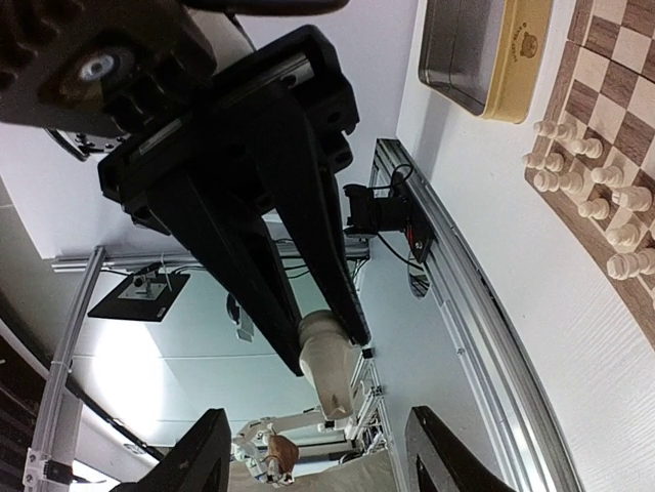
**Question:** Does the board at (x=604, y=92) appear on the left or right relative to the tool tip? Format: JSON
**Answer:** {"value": "right"}

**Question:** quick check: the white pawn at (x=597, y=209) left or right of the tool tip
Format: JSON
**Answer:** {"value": "right"}

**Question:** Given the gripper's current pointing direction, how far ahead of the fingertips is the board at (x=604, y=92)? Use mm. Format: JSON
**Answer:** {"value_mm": 159}

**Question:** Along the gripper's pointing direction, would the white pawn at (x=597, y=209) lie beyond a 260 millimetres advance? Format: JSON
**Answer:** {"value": false}

